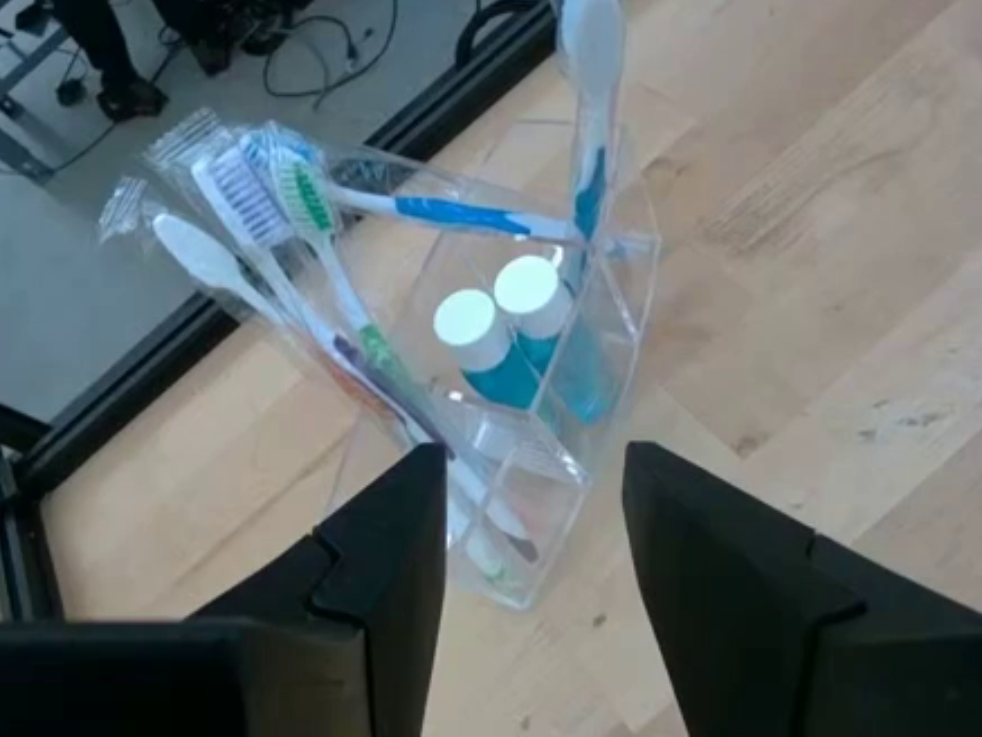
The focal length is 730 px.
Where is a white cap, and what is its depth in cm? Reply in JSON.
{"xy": [531, 290], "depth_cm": 23.8}
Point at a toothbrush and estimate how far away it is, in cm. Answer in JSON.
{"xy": [589, 28], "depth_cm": 18.1}
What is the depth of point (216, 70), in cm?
226.3
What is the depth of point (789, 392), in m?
0.285
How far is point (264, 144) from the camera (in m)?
0.220
